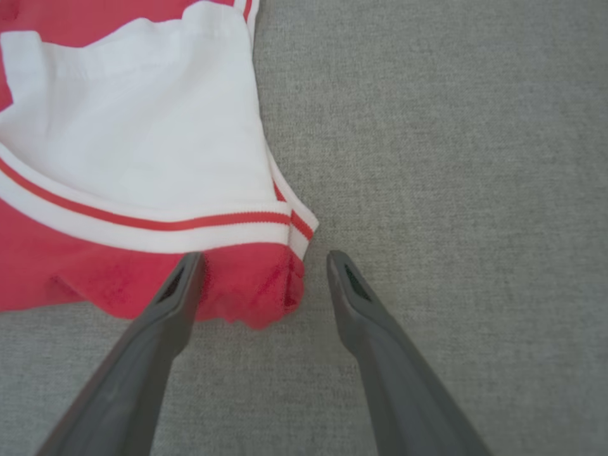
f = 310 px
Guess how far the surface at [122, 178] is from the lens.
11.8 cm

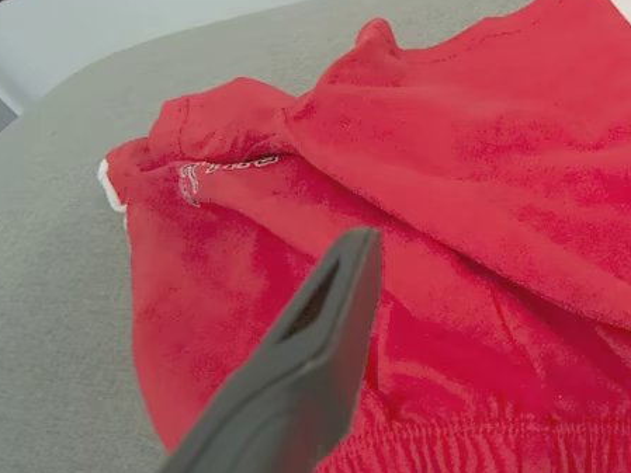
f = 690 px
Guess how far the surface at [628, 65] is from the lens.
24.7 cm

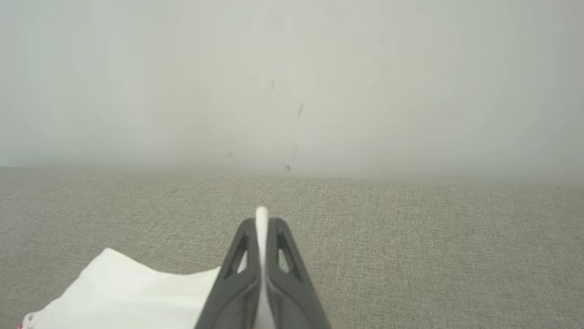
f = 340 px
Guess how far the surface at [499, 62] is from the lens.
35.9 cm

